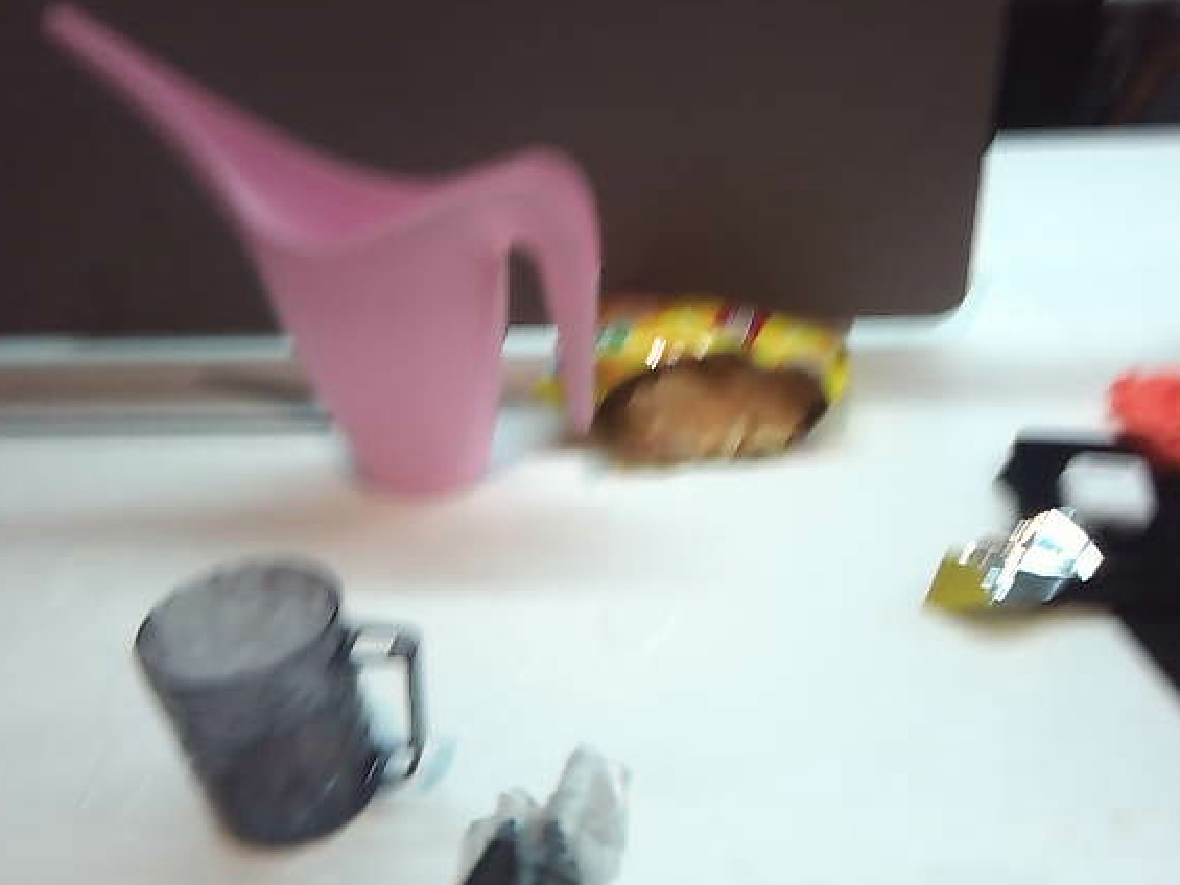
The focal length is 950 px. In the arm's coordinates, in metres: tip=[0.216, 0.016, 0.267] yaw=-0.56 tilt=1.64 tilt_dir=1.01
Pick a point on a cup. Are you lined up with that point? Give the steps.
Cup: pixel (247, 656)
Spot straight below the gripper: below the picture
Gap right in the picture ≈ -0.156 m
Gap up in the picture ≈ 0.233 m
Picture right, in the arm's axes = (cos(yaw), sin(yaw)) = (cos(-0.56), sin(-0.56)) = (0.847, -0.531)
Picture up, in the arm's axes = (-sin(yaw), cos(yaw)) = (0.531, 0.847)
Move = gap right × picture right + gap up × picture up = -0.156 × (0.847, -0.531) + 0.233 × (0.531, 0.847) = (-0.008, 0.280) m
Goal = tip + move = (0.216, 0.016) + (-0.008, 0.280) = (0.208, 0.296) m
Length of the move = √((-0.008)² + 0.280²) = 0.280 m
Lined up (within 0.02 m)? 0.280 ≥ 0.02, so no
